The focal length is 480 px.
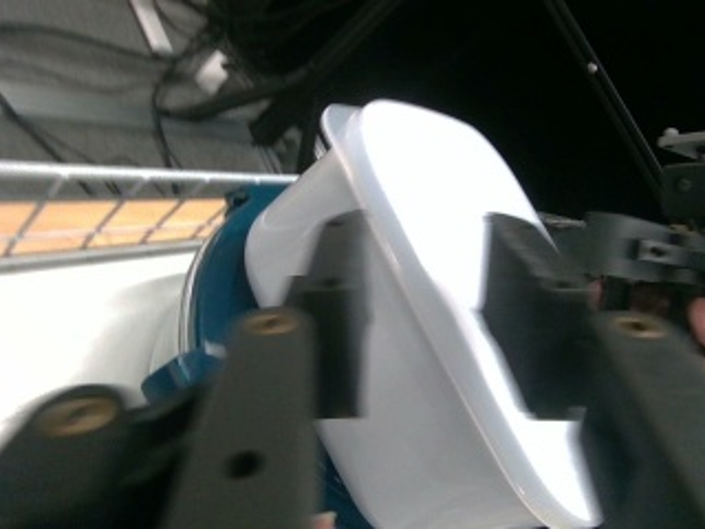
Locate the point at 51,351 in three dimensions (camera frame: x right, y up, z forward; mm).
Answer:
(-104, -30, 175)

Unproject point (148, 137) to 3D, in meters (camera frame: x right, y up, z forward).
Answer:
(-0.577, 0.362, 1.416)

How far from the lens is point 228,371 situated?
0.217 ft

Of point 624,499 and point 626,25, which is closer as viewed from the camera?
point 624,499

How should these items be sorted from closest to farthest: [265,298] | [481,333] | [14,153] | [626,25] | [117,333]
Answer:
1. [481,333]
2. [265,298]
3. [117,333]
4. [626,25]
5. [14,153]

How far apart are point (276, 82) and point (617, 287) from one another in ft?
4.80

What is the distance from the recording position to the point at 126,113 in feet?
4.59

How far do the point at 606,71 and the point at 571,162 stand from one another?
8.63 inches

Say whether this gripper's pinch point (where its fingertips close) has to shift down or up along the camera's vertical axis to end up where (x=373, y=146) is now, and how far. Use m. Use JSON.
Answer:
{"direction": "up", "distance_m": 0.024}

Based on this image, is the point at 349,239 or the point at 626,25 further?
the point at 626,25

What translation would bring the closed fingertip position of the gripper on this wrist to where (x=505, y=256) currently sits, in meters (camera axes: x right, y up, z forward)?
(0.018, -0.003, -0.008)

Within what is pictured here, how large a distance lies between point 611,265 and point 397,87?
1.29 m

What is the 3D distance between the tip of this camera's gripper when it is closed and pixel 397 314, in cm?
1.7

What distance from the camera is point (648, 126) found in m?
1.05

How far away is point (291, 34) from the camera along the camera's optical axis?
150.5 centimetres

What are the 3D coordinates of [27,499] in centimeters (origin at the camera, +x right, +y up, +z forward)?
(-3.3, -2.4, 5.2)

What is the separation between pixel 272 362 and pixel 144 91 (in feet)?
5.33

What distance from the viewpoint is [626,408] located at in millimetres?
58

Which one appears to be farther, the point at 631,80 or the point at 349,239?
the point at 631,80

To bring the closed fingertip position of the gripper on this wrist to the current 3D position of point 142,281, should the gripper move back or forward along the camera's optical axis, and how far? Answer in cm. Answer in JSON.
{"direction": "forward", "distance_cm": 10.3}

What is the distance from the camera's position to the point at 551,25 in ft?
3.66

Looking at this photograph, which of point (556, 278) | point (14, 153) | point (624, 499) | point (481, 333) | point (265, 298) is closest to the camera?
point (624, 499)

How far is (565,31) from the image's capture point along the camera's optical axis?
1092mm

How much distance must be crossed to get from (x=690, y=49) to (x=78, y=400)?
4.193 ft

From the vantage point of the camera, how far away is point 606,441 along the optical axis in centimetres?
6.4

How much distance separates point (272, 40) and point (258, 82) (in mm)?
140

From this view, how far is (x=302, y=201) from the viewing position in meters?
0.14
